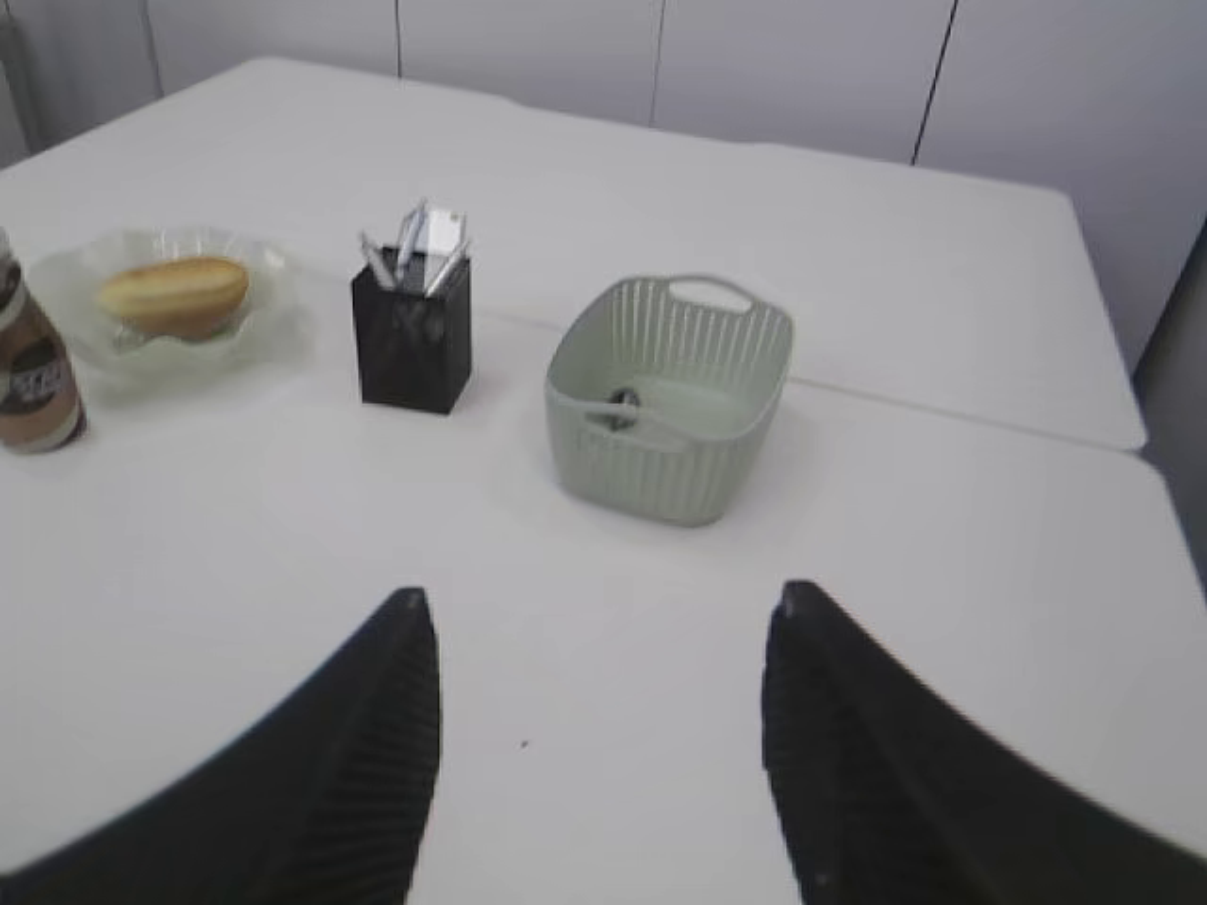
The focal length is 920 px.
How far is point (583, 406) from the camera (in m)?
0.590
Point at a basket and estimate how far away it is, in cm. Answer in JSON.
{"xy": [664, 385], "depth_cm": 78.0}
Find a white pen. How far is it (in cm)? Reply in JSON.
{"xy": [462, 249], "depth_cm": 72.2}
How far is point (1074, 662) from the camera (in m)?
0.565
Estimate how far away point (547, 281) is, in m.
0.927
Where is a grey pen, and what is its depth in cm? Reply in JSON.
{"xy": [412, 227], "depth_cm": 71.9}
